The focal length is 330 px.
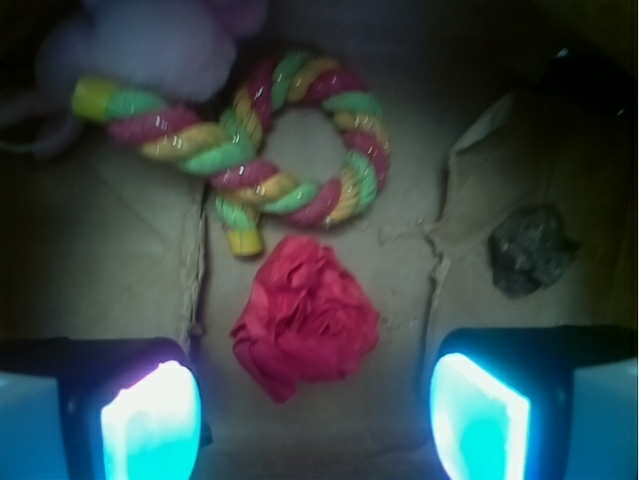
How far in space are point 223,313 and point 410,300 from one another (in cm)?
8.5

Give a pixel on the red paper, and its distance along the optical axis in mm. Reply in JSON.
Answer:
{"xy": [304, 315], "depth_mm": 111}

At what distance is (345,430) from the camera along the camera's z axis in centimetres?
14.8

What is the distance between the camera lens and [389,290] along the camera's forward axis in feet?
0.496

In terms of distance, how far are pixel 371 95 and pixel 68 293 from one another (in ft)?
0.485

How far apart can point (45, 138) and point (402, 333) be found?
16.9 cm

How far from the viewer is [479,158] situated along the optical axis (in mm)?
139

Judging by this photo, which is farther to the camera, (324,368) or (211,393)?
(211,393)

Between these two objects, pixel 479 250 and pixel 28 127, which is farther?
pixel 479 250

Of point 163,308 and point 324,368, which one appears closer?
point 324,368

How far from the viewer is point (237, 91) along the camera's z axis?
123 mm

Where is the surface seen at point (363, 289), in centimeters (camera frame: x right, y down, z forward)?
(2.7, 2.1, 15.0)

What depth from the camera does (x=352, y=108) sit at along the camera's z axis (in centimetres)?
12.8

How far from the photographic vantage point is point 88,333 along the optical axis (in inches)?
5.25

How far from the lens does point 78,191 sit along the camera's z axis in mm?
131

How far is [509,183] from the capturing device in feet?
0.474

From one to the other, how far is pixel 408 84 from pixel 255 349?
0.124 meters

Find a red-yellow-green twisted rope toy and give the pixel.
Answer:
(290, 139)

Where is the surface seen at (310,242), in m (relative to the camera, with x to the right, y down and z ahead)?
(0.002, -0.001, 0.114)
